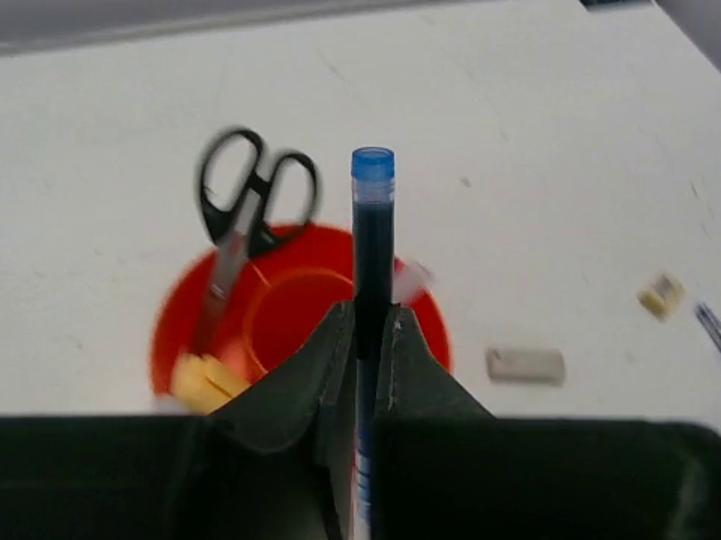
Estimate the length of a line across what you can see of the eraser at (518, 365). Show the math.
Physical span ≈ 5.7 cm
Opposite edges: (485, 364), (563, 368)
Span in pixels = √((563 − 485)² + (368 − 364)²) = 78 px
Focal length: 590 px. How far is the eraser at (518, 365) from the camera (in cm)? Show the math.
Depth = focal length × physical span / span in pixels = 590 × 5.7 / 78 = 43.1 cm
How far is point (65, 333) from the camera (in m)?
0.36
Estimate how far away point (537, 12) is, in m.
0.65
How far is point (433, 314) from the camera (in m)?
0.32
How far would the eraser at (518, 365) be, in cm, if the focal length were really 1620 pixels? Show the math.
Depth = focal length × physical span / span in pixels = 1620 × 5.7 / 78 = 118.4 cm
